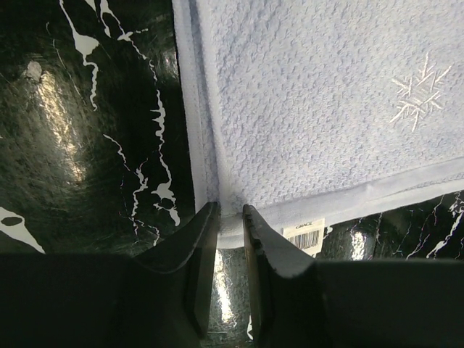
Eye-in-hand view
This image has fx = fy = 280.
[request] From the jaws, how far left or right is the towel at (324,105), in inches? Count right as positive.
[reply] +1.9
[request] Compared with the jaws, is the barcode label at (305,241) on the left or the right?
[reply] right
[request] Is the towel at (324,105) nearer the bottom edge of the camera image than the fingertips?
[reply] no
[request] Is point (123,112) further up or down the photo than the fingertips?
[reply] up
